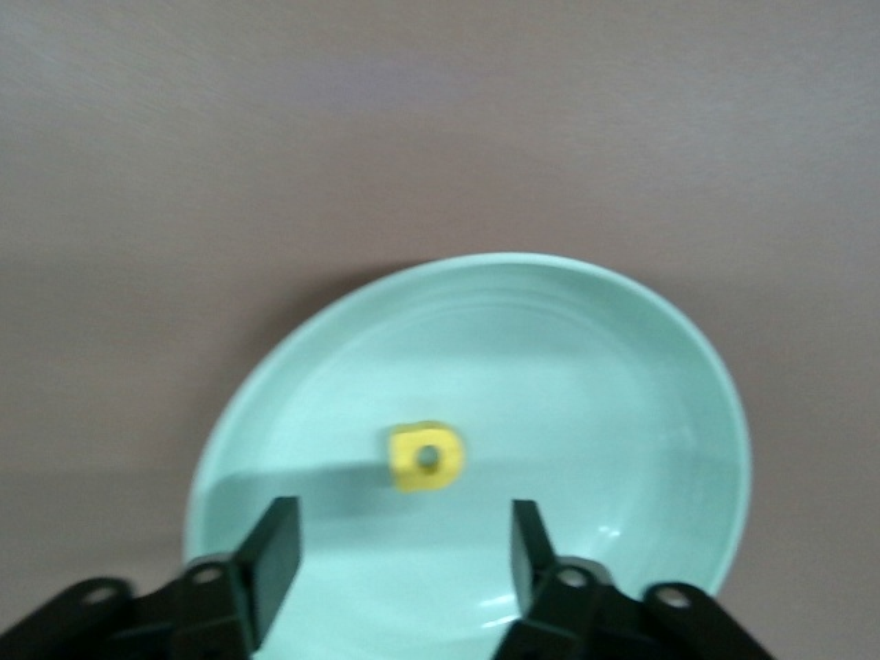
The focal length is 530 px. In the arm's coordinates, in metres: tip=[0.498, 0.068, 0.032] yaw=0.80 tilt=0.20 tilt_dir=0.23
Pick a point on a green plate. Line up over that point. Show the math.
Green plate: at (587, 402)
Spot straight below the gripper: (398, 480)
Offset right in the picture ≈ 0.072 m
Offset up in the picture ≈ 0.023 m
Picture right, in the arm's axes = (cos(yaw), sin(yaw)) = (cos(0.80), sin(0.80)) = (0.697, 0.717)
Picture up, in the arm's axes = (-sin(yaw), cos(yaw)) = (-0.717, 0.697)
Move = offset right × picture right + offset up × picture up = 0.072 × (0.697, 0.717) + 0.023 × (-0.717, 0.697) = (0.034, 0.068) m
Target = tip + move = (0.498, 0.068) + (0.034, 0.068) = (0.532, 0.136) m
Distance to move = √(0.034² + 0.068²) = 0.076 m
Lined up before moving (within 0.02 m)? 0.076 ≥ 0.02, so no
